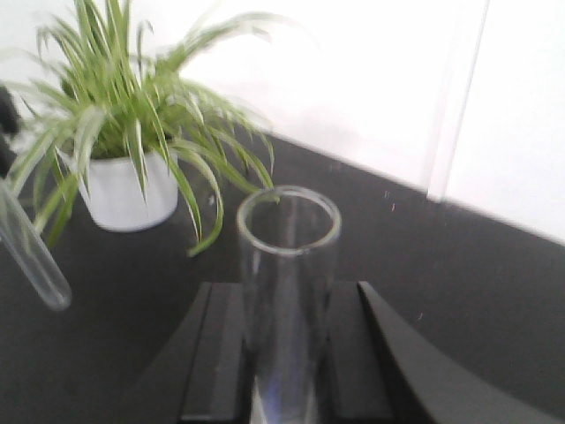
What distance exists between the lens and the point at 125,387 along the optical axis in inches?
18.02

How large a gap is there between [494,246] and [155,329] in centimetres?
49.2

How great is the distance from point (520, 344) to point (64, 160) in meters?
0.635

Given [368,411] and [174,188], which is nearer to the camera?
[368,411]

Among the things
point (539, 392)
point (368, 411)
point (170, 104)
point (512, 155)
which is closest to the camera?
point (368, 411)

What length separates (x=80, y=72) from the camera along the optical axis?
0.613m

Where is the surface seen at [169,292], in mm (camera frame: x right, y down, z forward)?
(-148, 122, 570)

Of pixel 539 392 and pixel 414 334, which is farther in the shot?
pixel 539 392

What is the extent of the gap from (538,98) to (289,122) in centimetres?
47.7

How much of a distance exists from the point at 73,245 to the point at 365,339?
2.125ft

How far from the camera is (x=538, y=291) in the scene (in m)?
0.577

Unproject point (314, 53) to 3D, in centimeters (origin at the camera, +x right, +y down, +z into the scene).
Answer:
(6.0, -27.4, 82.2)

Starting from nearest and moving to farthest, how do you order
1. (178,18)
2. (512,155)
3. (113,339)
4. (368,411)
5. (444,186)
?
(368,411), (113,339), (512,155), (444,186), (178,18)

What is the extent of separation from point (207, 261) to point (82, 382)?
0.713 feet

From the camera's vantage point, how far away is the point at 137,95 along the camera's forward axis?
1.907 feet

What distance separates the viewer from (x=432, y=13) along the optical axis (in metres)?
0.653

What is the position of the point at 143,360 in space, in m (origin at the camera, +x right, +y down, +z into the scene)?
(-0.152, 0.178, 0.483)

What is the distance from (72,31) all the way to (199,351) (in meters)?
0.643

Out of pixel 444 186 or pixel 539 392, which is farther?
pixel 444 186

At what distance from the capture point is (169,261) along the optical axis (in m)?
0.621

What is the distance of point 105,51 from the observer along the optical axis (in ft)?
2.043

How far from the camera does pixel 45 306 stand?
1.813ft

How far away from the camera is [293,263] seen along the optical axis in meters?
0.088
